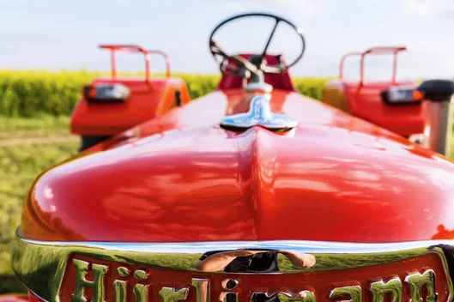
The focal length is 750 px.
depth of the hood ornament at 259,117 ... 84.6 cm.
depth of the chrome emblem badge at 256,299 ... 66.5 cm.
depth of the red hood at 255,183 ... 68.1 cm.
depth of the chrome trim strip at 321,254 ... 66.5 cm.
